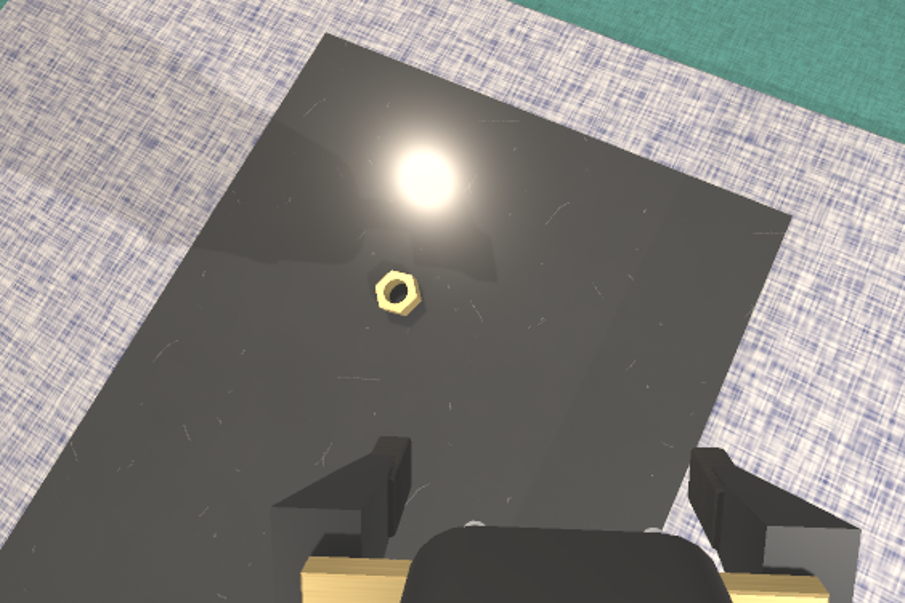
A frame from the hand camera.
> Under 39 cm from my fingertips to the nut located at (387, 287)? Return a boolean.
True
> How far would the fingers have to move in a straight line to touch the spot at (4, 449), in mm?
Roughly 311 mm
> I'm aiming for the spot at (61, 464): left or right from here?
Left
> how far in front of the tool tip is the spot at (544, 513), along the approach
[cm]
Roughly 9.5 cm
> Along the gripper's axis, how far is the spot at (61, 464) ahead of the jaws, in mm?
Roughly 124 mm
